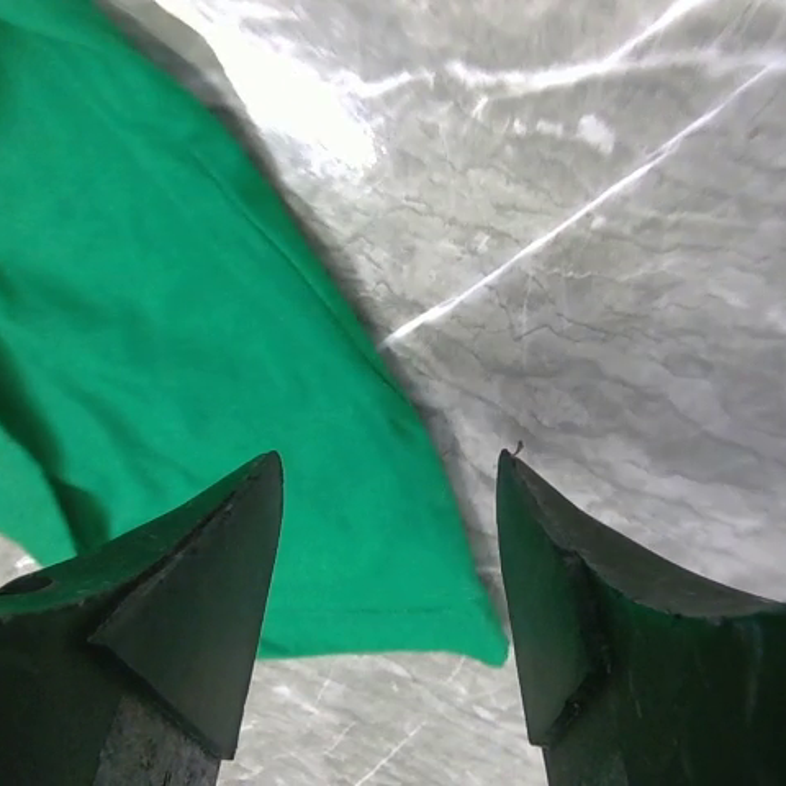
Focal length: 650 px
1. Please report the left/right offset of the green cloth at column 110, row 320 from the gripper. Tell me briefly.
Best guess: 9 cm to the left.
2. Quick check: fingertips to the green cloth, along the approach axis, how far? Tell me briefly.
6 cm forward.
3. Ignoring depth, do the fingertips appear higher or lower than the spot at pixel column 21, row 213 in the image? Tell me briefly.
In the image, the fingertips appear lower than the spot at pixel column 21, row 213.
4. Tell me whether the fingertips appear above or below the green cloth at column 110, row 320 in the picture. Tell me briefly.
The fingertips appear below the green cloth at column 110, row 320 in the picture.
